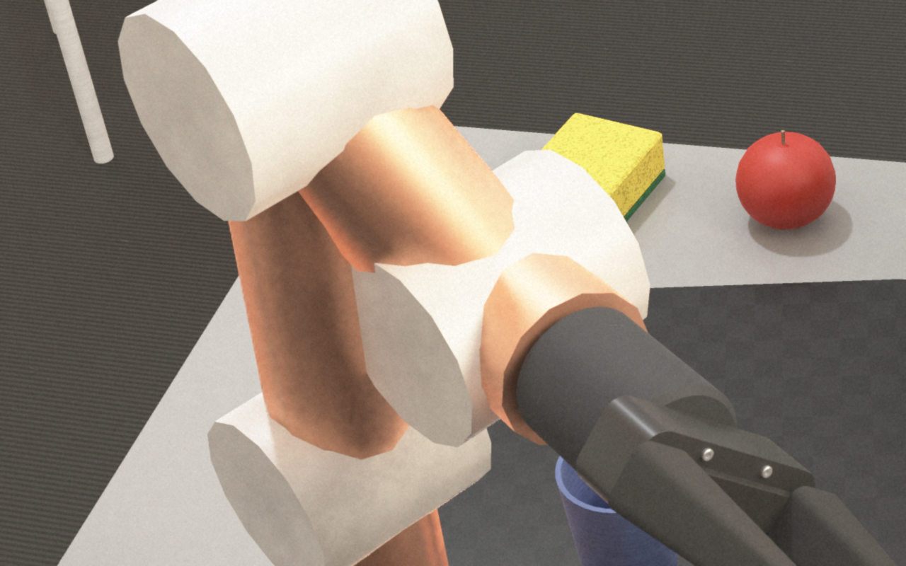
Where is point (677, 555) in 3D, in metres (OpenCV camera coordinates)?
(0.123, 0.149, 1.189)

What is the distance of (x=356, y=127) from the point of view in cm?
87.9

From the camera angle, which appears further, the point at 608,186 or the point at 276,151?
the point at 608,186

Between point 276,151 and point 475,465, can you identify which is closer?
point 276,151

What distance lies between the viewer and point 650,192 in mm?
1514

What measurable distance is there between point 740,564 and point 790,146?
0.72 meters

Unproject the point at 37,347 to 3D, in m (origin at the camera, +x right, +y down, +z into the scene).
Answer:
(-0.526, 0.082, 2.744)

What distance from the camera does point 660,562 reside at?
117.1cm

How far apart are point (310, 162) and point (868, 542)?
0.869 ft

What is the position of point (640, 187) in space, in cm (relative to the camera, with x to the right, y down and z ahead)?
(13.0, -6.6, 149.9)

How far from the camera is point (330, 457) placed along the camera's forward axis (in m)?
1.01

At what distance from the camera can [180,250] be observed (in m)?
2.86

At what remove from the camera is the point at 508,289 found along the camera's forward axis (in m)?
0.91

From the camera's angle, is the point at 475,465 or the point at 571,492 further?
the point at 571,492

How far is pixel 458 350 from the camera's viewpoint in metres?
0.90

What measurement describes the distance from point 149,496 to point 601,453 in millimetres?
589

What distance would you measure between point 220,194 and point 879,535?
51.5 centimetres

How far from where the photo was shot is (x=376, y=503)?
3.347 feet

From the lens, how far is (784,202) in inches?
56.17

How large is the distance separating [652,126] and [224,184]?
6.855 feet

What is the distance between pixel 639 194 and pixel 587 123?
0.222 feet

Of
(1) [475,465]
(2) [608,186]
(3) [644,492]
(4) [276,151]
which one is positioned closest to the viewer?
(3) [644,492]

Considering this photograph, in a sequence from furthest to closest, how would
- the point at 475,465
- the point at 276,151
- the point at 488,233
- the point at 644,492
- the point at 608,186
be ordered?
the point at 608,186, the point at 475,465, the point at 488,233, the point at 276,151, the point at 644,492
